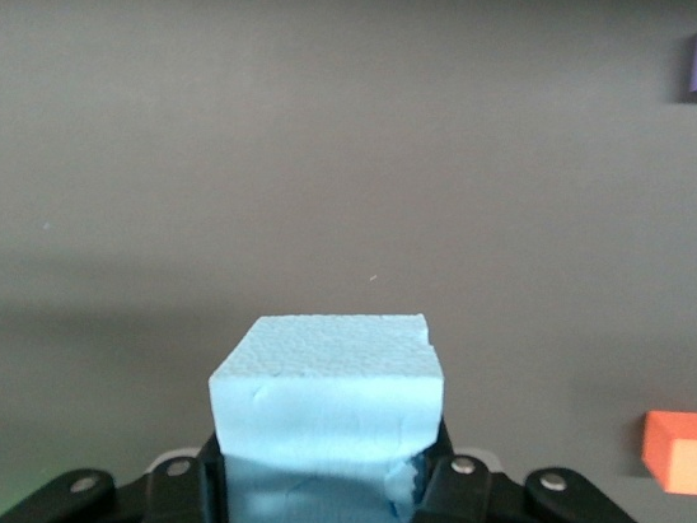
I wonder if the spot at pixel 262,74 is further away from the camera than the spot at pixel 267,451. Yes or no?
Yes.
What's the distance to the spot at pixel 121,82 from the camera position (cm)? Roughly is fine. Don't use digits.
Fifty-eight centimetres.
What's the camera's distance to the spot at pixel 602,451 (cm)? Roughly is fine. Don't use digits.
Fifty-seven centimetres.
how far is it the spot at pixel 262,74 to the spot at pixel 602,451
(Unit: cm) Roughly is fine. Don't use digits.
Fifty-nine centimetres.
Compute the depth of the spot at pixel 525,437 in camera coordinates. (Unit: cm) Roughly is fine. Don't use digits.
Fifty-eight centimetres.
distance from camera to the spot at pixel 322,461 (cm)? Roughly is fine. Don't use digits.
Twelve centimetres.
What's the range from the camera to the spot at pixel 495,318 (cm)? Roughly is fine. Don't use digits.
Fifty-six centimetres.
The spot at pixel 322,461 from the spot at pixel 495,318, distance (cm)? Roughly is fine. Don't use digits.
Forty-eight centimetres.
